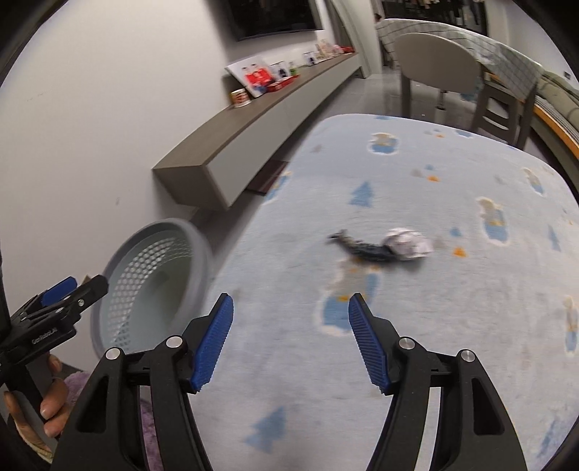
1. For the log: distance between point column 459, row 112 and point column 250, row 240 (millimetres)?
Roughly 2349 mm.
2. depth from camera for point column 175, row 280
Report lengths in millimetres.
About 436 mm.
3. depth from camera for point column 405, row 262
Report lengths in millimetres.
That's 219 mm.
